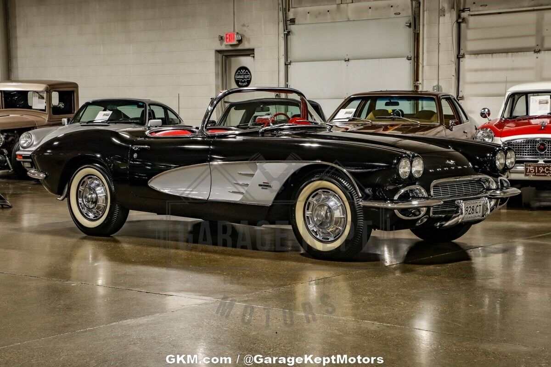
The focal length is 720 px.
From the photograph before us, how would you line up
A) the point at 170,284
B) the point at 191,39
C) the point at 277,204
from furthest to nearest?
the point at 191,39 > the point at 277,204 > the point at 170,284

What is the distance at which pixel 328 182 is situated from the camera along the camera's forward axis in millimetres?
5387

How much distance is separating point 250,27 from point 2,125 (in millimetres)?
6842

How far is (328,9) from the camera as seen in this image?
16.5 meters

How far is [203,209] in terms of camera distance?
19.7 ft

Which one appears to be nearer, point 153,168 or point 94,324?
point 94,324

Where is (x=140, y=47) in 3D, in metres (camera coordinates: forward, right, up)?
(18.80, -3.53, 3.54)

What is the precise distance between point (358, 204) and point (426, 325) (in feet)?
5.30

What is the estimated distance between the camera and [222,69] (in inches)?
708

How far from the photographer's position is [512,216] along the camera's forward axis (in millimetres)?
8125

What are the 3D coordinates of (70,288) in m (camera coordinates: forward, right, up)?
(4.66, -1.32, -0.68)

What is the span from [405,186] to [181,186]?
196 centimetres

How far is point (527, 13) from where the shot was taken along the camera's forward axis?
1434 centimetres

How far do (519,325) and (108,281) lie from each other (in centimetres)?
264

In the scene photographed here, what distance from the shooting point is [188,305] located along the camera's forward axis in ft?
13.7

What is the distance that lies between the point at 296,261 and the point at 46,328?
223 cm

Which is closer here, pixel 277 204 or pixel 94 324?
pixel 94 324

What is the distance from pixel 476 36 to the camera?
48.8 ft

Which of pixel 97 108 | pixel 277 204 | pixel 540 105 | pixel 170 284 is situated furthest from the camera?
pixel 97 108

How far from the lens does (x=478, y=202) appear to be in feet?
18.4

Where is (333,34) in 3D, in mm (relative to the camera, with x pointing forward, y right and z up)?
(16406, 1313, 3394)

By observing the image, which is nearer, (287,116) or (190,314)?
(190,314)

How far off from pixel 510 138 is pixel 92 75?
1336 cm
